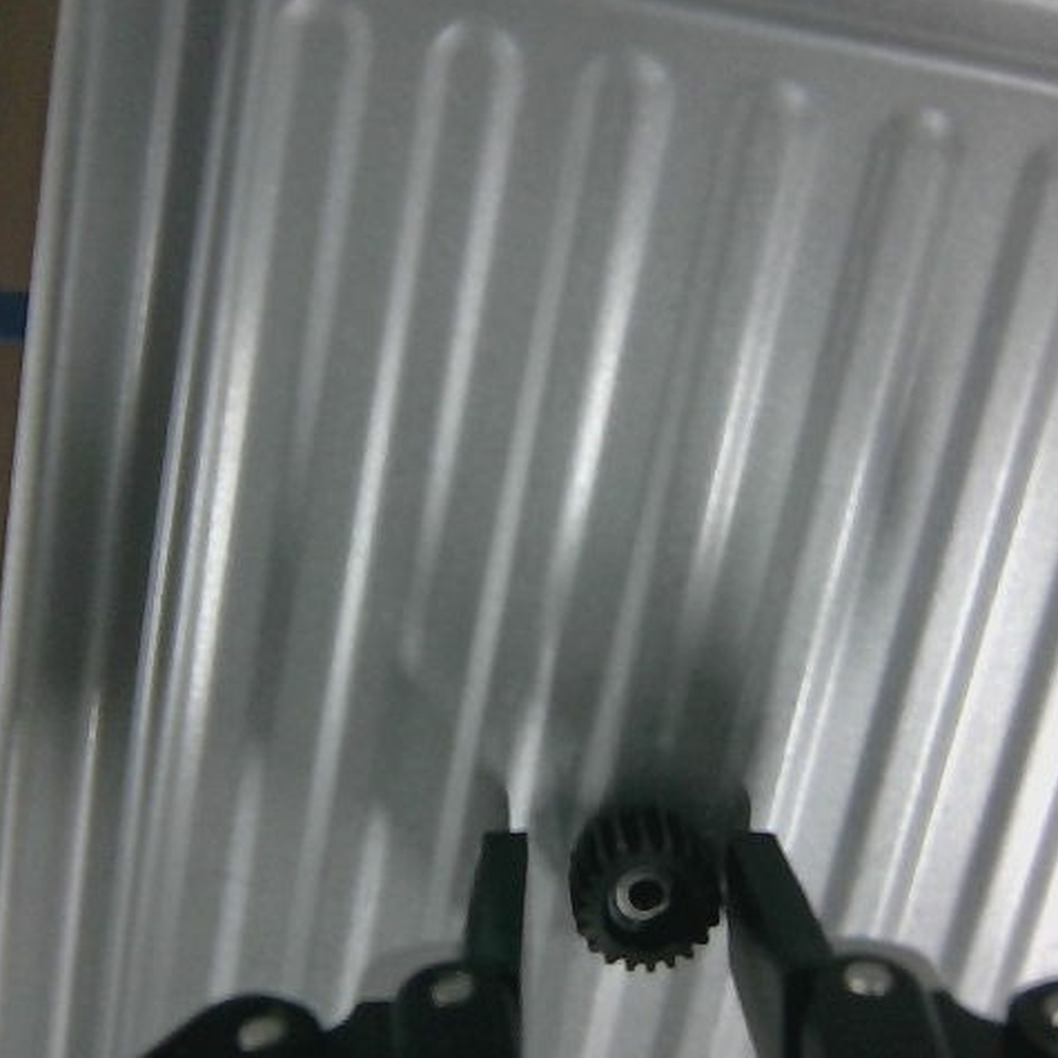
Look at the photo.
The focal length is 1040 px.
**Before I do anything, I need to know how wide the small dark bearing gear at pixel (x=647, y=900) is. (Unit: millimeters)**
21 millimeters

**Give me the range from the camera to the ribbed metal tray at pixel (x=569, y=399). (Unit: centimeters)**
15 centimeters

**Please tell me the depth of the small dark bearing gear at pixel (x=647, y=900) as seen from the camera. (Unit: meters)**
0.15 meters

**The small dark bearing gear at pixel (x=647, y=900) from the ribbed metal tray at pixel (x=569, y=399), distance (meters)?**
0.07 meters

